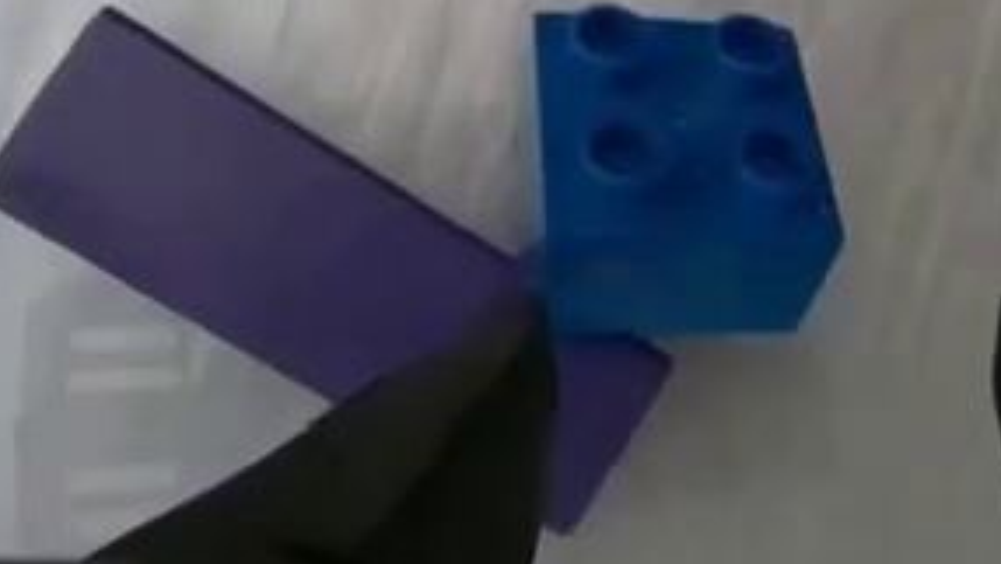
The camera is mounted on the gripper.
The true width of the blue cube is 0.029 meters.
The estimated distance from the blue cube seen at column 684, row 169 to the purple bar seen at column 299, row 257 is 0.044 meters.
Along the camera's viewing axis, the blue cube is 0.118 meters out.
